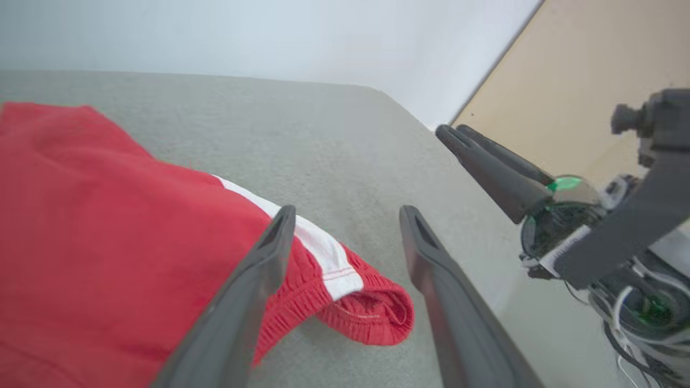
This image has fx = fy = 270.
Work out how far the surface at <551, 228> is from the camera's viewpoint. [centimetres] 13.8 centimetres
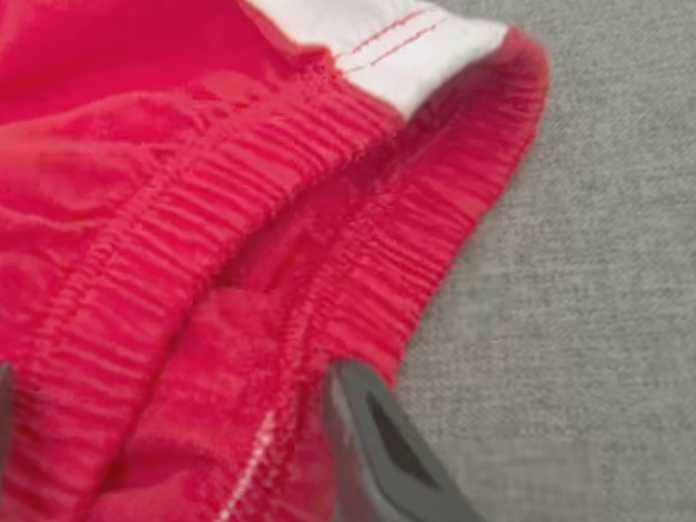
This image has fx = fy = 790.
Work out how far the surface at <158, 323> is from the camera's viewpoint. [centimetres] 10.4 centimetres
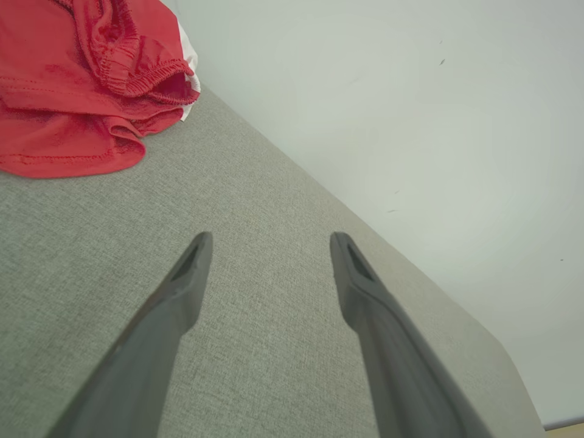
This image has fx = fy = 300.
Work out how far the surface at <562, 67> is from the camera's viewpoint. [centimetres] 47.6 centimetres
